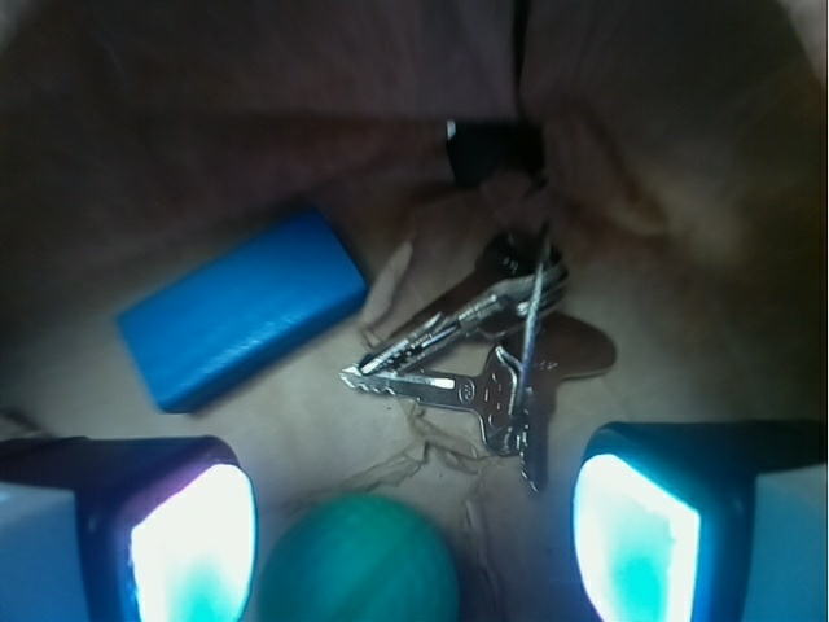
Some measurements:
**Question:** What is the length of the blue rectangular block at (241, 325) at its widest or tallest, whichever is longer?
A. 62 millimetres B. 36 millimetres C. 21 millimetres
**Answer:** A. 62 millimetres

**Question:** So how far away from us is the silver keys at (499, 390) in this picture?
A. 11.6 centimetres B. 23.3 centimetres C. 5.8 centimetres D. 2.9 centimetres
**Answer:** A. 11.6 centimetres

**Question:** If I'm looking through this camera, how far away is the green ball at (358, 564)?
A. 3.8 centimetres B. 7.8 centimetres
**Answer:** B. 7.8 centimetres

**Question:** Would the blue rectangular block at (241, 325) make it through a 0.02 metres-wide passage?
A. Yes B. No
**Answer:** B. No

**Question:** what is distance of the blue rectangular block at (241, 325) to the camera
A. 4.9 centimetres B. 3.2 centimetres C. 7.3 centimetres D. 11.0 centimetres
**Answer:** D. 11.0 centimetres

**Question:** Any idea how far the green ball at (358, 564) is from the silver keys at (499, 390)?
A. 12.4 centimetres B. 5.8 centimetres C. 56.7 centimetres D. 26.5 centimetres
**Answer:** B. 5.8 centimetres

